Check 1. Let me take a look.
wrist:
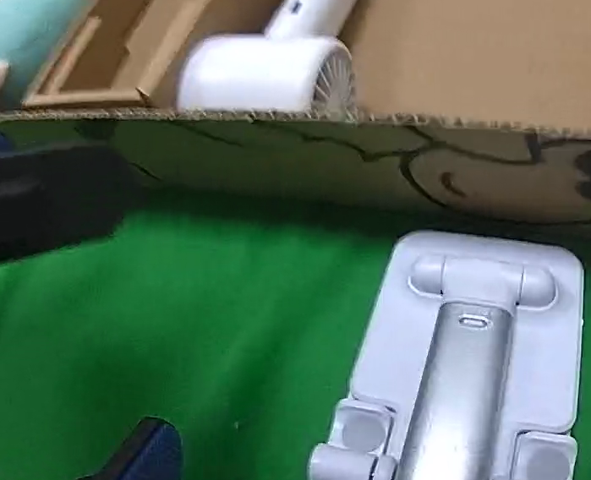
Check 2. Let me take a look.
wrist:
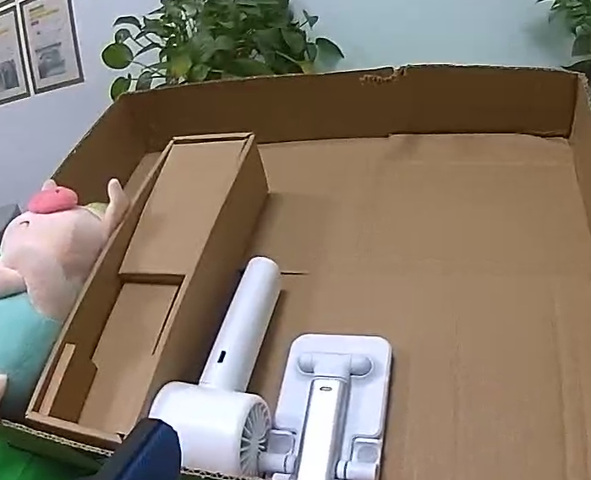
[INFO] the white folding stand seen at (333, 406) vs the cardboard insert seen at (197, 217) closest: The white folding stand
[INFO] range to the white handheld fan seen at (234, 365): 312 millimetres
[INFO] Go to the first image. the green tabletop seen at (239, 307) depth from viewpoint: 168 millimetres
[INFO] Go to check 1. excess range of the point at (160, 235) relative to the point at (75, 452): 40 millimetres
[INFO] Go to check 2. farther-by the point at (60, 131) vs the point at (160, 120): 1147 millimetres
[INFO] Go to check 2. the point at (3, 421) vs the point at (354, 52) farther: The point at (354, 52)
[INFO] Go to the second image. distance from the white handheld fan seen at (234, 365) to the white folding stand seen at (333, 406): 71 millimetres
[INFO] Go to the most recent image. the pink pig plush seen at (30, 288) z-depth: 306 millimetres
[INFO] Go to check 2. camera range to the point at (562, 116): 410 millimetres
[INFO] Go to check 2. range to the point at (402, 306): 331 millimetres
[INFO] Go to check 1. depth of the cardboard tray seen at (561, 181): 128 millimetres
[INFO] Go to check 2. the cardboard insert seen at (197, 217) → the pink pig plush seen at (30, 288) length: 133 millimetres
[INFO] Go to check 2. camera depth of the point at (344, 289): 353 millimetres
